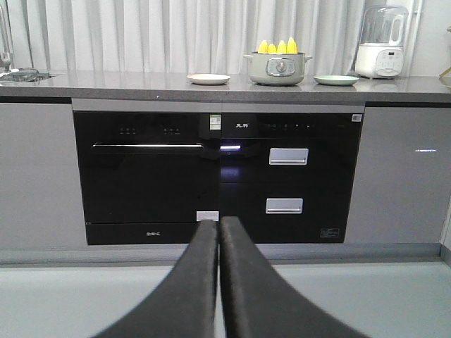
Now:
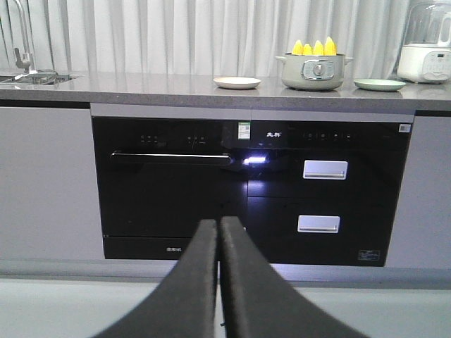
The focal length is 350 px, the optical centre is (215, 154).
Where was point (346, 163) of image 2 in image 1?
[307, 150]
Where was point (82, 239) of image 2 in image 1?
[66, 227]
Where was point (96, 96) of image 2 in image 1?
[77, 92]
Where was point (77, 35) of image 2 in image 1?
[55, 35]
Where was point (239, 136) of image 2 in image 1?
[211, 128]
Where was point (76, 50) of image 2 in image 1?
[55, 49]
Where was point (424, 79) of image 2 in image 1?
[377, 75]
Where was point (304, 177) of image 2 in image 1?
[270, 163]
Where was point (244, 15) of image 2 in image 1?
[215, 16]
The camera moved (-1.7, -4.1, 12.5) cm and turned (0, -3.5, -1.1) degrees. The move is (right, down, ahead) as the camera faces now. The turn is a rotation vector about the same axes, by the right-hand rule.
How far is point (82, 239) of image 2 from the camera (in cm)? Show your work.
Same point in image 1: (66, 227)
Lens distortion: small
Corrected for the turn = (66, 227) rotated by (0, 3.5, 1.1) degrees = (89, 223)
Parallax in y = 223 − 239 = -16 px
Pixels from centre = 223 − 154 = 69 px
Depth = (focal length × move down − pixels from centre × move ahead) ÷ parallax = (350 × (-4.1) − 69 × 12.5) ÷ (-16) = (-1435 − 862.5) ÷ (-16) = -2297.5 ÷ (-16) = 143.6 cm
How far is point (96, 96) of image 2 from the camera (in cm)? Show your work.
Same point in image 1: (77, 92)
Lens distortion: small
Corrected for the turn = (77, 92) rotated by (0, 3.5, 1.1) degrees = (102, 91)
Parallax in x = 102 − 96 = 6 px, too small to triangulate
Depth by eye ≈ 124.2 cm
